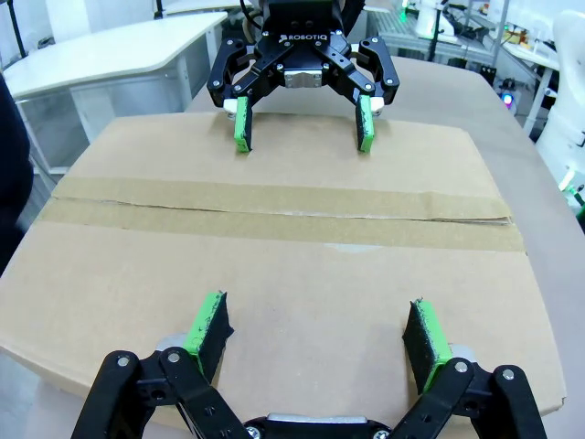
As for pixel 31,266 and pixel 390,159, the farther away is pixel 390,159.
The Euclidean distance from pixel 167,255 to pixel 77,342 measures 0.072 metres.
Measured from the camera, pixel 294,144 is 0.253 metres away.
Along the camera's viewing axis, pixel 77,342 is 0.135 metres out.
Weighing pixel 167,255 against pixel 313,348 for camera distance, the nearer is pixel 313,348.
The scene depth at pixel 147,77 is 0.899 metres.
